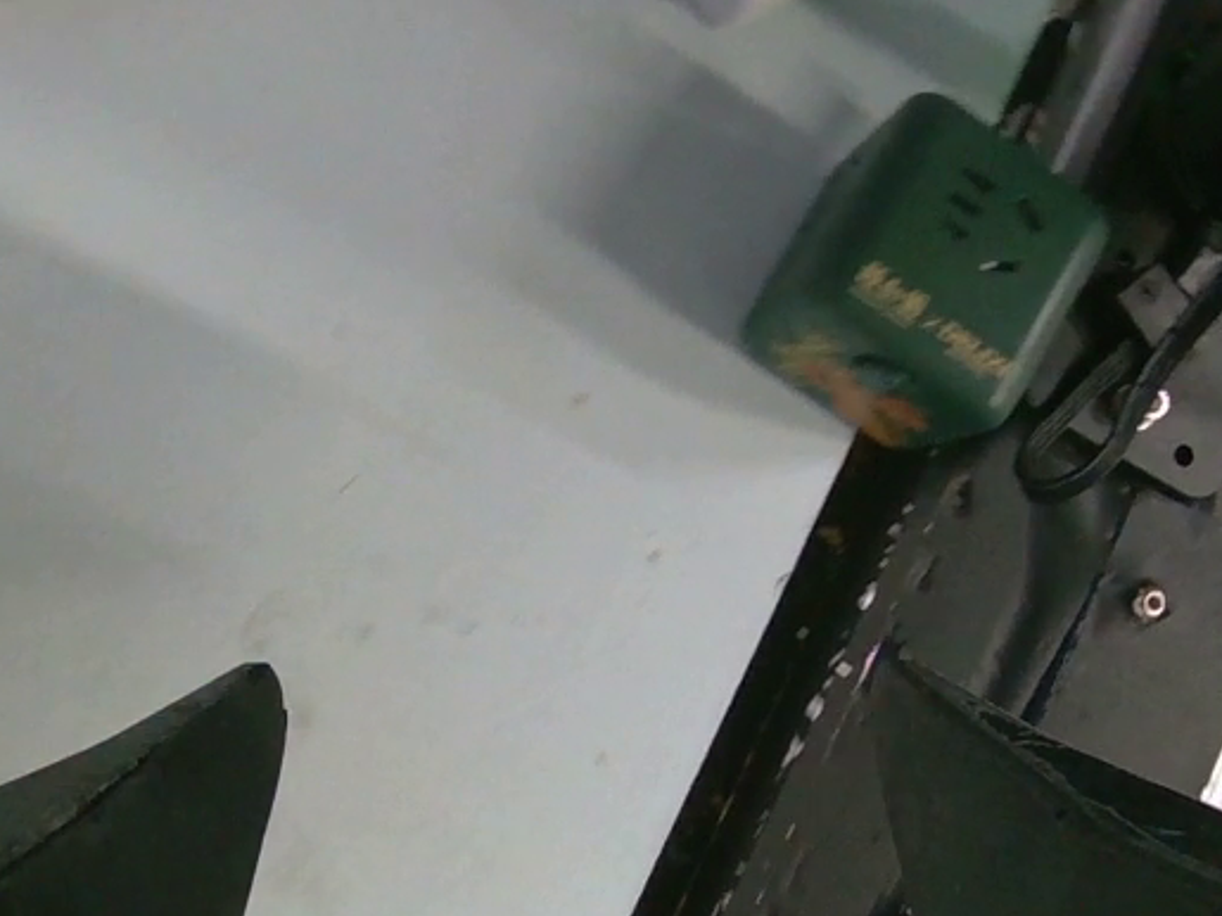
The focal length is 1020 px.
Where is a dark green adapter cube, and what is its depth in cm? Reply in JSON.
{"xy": [938, 262], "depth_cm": 22.2}
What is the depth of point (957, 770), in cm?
11.2
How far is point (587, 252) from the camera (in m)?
0.27
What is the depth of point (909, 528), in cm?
27.9
